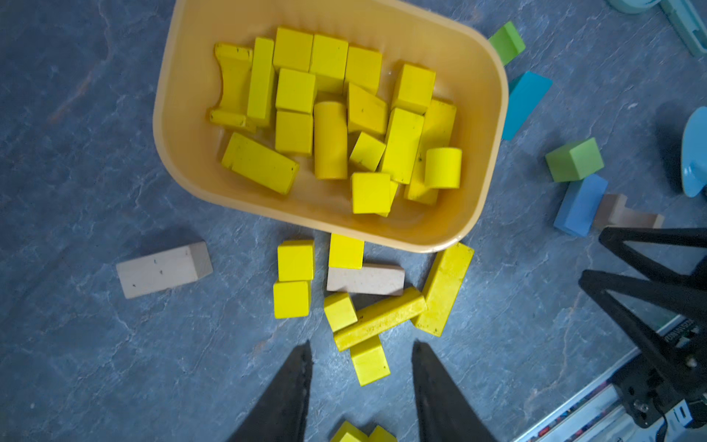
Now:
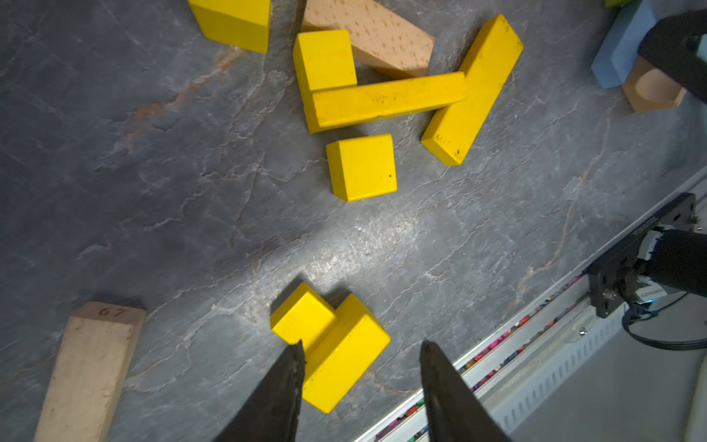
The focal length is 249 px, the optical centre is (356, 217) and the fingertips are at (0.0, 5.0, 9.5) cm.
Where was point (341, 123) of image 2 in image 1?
[351, 345]
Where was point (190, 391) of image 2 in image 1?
out of view
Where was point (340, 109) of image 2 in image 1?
[349, 340]
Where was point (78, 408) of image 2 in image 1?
out of view
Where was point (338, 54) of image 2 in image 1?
[345, 310]
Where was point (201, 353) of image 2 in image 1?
out of view
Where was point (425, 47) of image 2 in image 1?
[399, 278]
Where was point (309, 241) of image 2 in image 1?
[346, 395]
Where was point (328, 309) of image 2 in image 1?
[362, 439]
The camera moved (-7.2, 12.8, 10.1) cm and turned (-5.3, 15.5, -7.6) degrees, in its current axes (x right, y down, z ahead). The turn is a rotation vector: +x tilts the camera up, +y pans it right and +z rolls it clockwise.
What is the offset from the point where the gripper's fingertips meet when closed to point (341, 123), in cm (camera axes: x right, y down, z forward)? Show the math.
Same point in image 1: (351, 345)
Lens distortion: small, but non-square pixels can throw off triangulation
Estimated depth: about 12.6 cm
Right of the camera: about -0.8 cm
Down from the camera: about -4.5 cm
From the fingertips = (right, down, depth) - fingertips = (-0.8, -4.5, 12.6) - (0.0, 5.0, 9.5) = (-0.8, -9.5, 3.1) cm
Would closing now pinch that exact spot? no
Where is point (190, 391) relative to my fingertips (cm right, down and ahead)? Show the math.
Same point in image 1: out of view, so can't triangulate
Estimated depth: about 15.0 cm
Right of the camera: about -10.1 cm
Down from the camera: about 9.9 cm
From the fingertips = (right, down, depth) - fingertips = (-10.1, 9.9, 15.0) - (0.0, 5.0, 9.5) = (-10.1, 4.9, 5.5) cm
Would closing now pinch that exact spot? no
